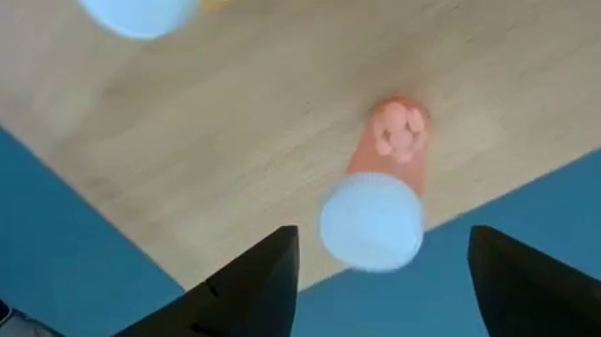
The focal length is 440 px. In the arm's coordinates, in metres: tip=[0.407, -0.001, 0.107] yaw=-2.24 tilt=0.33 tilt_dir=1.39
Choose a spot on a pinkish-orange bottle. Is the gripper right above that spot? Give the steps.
Pinkish-orange bottle: pixel (380, 191)
Going straight down, the gripper lands at: (397, 247)
Gap right in the picture ≈ -0.005 m
Gap up in the picture ≈ 0.014 m
Picture right, in the arm's axes = (cos(yaw), sin(yaw)) = (cos(-2.24), sin(-2.24)) = (-0.620, -0.784)
Picture up, in the arm's axes = (-sin(yaw), cos(yaw)) = (0.784, -0.620)
Move = gap right × picture right + gap up × picture up = -0.005 × (-0.620, -0.784) + 0.014 × (0.784, -0.620) = (0.014, -0.005) m
Goal = tip + move = (0.407, -0.001) + (0.014, -0.005) = (0.421, -0.006) m
Length of the move = √(0.014² + (-0.005)²) = 0.015 m
Lined up (within 0.02 m)? 0.015 < 0.02, so yes
